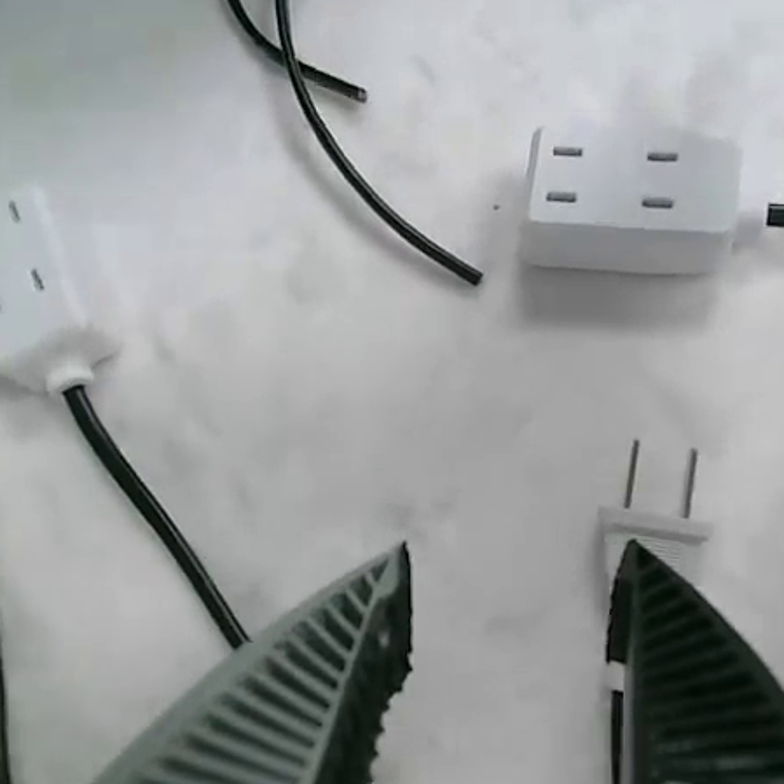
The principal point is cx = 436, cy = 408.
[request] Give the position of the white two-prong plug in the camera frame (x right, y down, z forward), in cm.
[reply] (4.7, 2.4, 17.4)
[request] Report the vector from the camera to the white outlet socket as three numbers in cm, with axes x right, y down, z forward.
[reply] (4.3, -4.8, 17.9)
